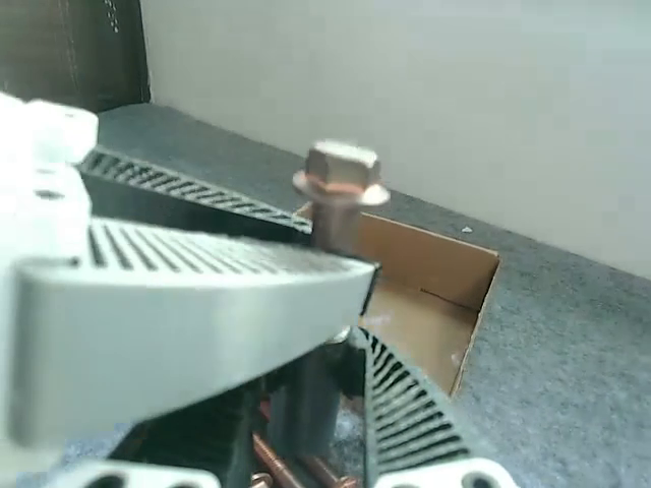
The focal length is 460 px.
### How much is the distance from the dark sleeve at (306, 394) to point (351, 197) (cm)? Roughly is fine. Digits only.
5

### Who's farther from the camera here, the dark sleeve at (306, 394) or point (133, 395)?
dark sleeve at (306, 394)

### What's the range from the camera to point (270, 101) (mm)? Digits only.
585

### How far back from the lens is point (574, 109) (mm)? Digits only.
391

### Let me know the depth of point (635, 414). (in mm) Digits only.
278

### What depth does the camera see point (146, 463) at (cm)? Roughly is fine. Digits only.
7

